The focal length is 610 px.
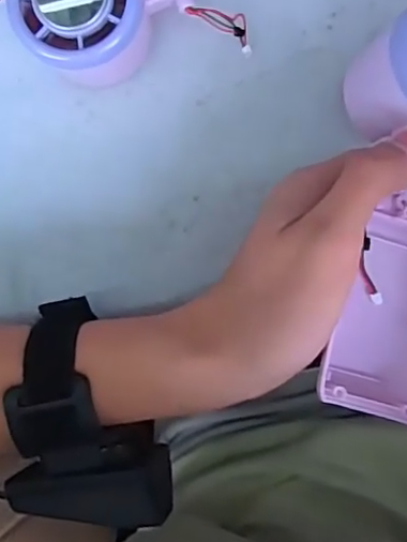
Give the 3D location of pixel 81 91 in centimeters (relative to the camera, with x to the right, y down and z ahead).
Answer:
(-5.9, -8.7, 28.2)

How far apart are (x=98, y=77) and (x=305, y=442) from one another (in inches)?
10.49

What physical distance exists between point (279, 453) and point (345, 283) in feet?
0.73

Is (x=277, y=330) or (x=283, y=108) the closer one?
(x=277, y=330)

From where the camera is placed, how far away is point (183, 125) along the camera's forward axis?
28.7 cm

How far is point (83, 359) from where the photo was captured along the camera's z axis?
245 millimetres

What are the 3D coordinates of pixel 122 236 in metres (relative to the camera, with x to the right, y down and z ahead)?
(-0.039, -0.017, 0.292)

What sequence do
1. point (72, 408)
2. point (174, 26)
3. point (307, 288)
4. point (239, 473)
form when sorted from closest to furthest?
1. point (307, 288)
2. point (72, 408)
3. point (174, 26)
4. point (239, 473)

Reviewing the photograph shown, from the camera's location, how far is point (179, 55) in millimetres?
282

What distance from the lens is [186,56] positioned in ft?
0.93

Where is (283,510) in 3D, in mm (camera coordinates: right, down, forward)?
(46, 139, 384)

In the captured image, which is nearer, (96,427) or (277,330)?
(277,330)

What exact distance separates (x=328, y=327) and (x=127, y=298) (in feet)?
0.35

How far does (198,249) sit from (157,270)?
0.02 meters

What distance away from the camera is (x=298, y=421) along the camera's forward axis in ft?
1.42

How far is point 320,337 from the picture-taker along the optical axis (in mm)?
228

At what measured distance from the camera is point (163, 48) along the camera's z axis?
0.921ft

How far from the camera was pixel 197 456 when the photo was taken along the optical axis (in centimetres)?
45.1

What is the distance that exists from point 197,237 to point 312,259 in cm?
8.3

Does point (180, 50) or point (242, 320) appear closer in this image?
point (242, 320)

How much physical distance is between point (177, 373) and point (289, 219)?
0.07m

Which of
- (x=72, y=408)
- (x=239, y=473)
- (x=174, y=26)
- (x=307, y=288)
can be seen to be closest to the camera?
(x=307, y=288)

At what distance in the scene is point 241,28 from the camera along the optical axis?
276 mm
